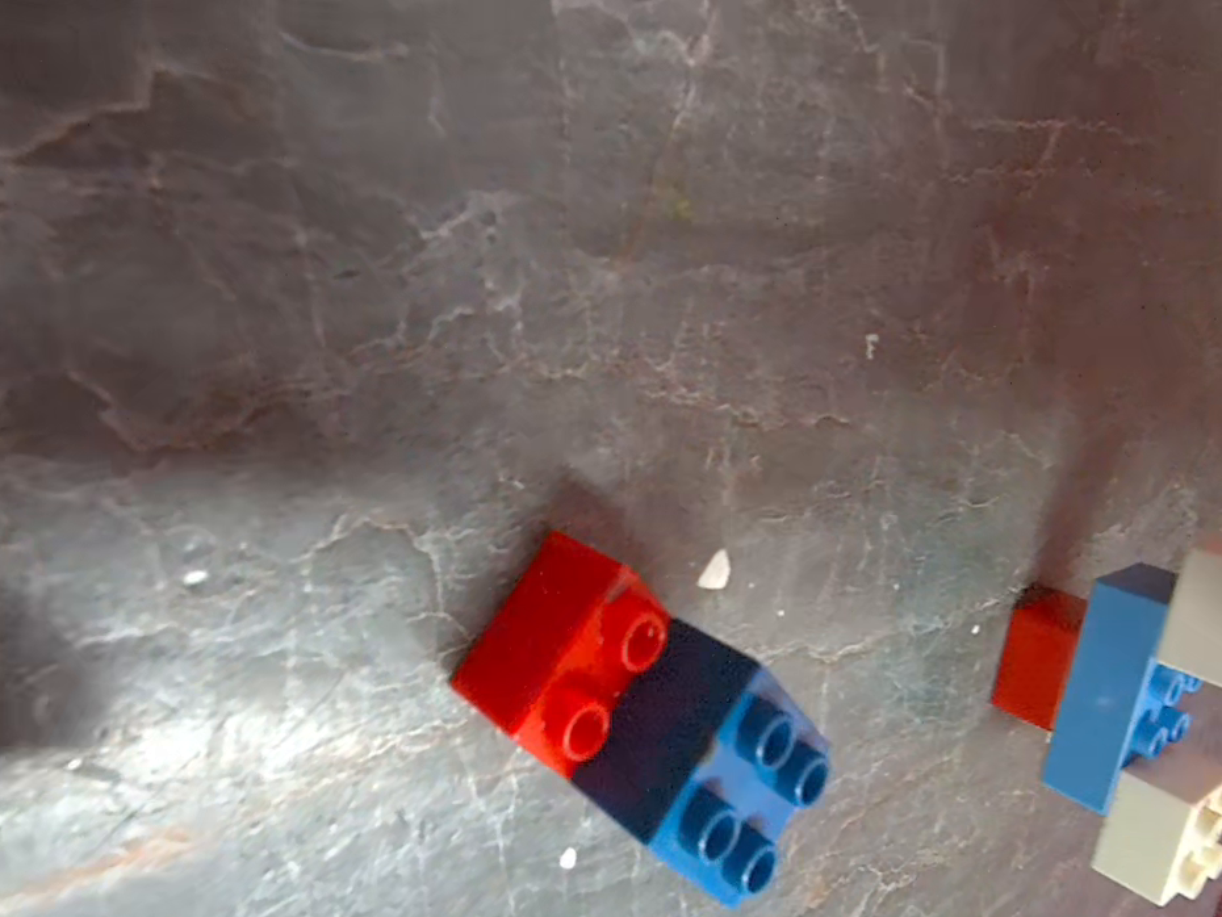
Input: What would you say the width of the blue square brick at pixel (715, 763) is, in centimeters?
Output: 3.5
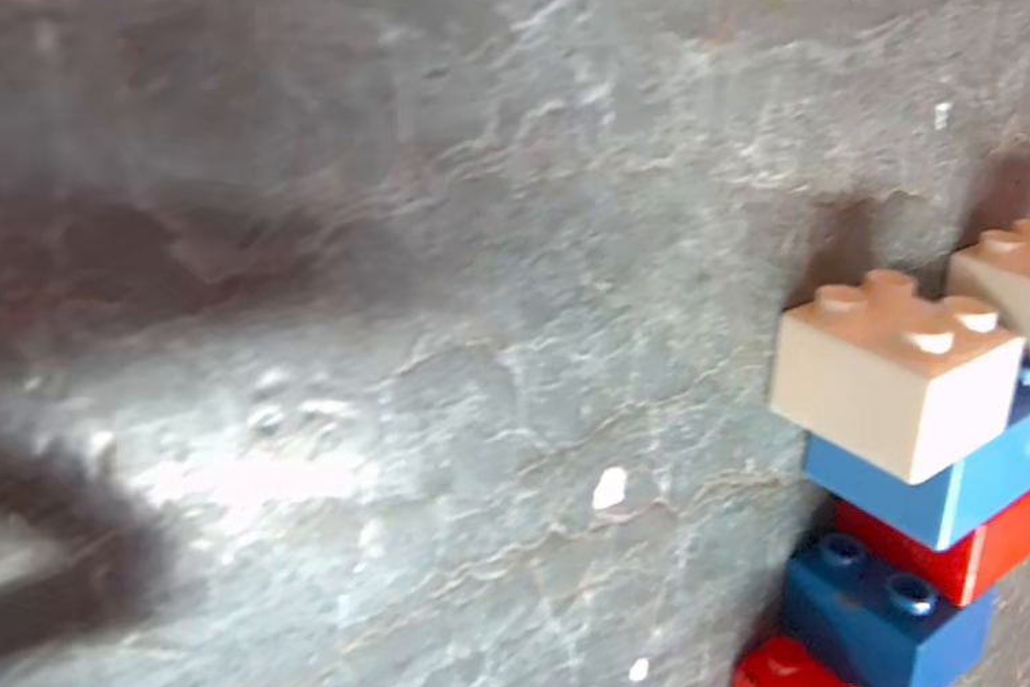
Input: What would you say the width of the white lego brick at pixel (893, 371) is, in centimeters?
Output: 3.0
